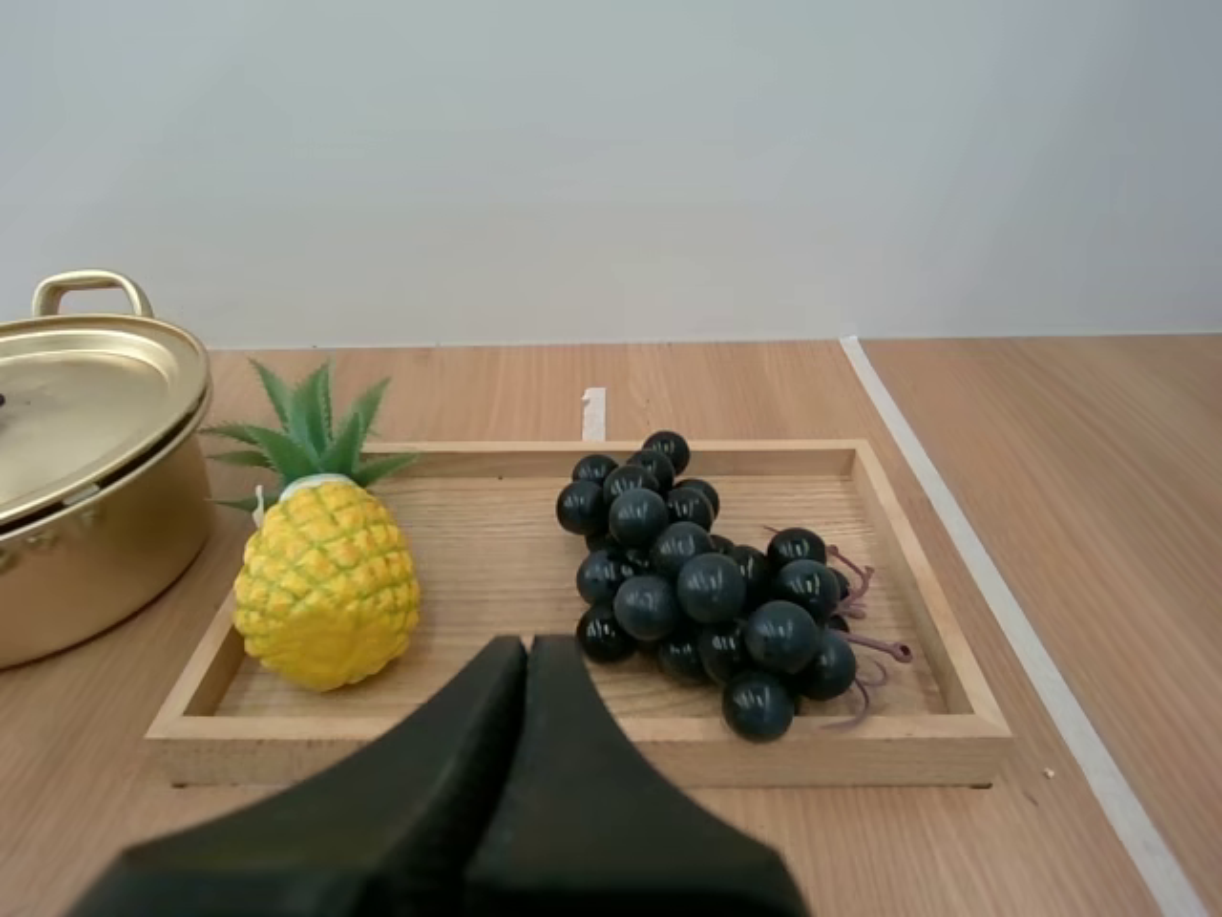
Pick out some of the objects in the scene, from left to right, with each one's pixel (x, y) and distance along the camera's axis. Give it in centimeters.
gold metal pot: [104, 484]; 25.4 cm
yellow toy pineapple: [327, 593]; 22.3 cm
wooden tray: [489, 549]; 31.3 cm
black grape bunch: [770, 629]; 21.4 cm

